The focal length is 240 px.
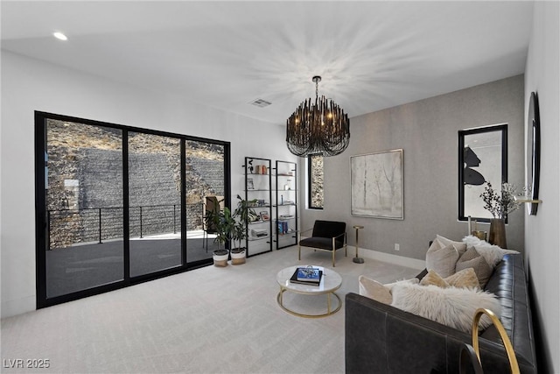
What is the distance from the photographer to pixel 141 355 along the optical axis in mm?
2088

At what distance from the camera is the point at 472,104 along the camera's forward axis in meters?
3.64

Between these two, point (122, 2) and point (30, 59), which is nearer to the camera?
point (122, 2)

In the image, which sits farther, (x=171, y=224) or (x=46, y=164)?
(x=171, y=224)

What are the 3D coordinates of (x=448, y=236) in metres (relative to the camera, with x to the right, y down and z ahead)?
(2.66, 0.77, 3.85)

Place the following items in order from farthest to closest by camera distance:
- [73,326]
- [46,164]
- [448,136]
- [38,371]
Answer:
1. [448,136]
2. [46,164]
3. [73,326]
4. [38,371]

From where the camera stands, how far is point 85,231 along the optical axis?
3545 mm

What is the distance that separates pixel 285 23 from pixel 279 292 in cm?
306

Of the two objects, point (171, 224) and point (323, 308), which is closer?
point (323, 308)

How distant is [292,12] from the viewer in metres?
2.09

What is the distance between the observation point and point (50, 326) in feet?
8.24

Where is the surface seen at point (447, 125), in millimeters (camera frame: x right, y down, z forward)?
(2664, -974, 3881)

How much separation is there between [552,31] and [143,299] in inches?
165

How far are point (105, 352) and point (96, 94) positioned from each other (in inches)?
121

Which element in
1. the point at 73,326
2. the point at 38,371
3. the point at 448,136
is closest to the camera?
the point at 38,371

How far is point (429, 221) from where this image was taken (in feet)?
13.4

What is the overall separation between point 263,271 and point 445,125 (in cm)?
378

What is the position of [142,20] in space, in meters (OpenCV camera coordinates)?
(-1.24, -1.50, 2.20)

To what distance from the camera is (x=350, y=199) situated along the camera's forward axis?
5.14 m

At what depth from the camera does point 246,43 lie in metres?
2.53

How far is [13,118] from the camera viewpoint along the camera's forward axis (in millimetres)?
2719

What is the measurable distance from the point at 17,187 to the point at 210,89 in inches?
102

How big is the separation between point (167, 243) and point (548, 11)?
19.3 feet
